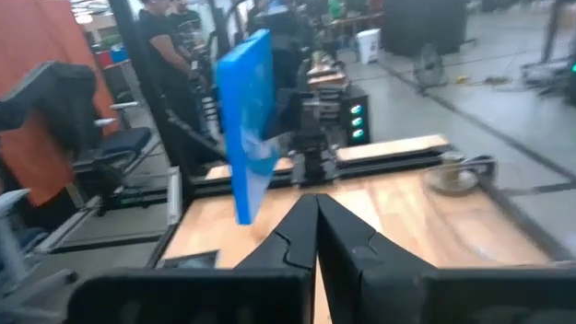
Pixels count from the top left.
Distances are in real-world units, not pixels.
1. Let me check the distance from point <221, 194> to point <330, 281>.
About 79.3 centimeters.
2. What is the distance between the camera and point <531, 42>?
About 449.6 centimeters.
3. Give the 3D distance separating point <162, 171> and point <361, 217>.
About 289.3 centimeters.
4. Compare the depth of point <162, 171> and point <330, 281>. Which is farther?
Point <162, 171>.
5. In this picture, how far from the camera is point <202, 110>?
About 227.2 centimeters.
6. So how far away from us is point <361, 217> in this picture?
About 65.7 centimeters.
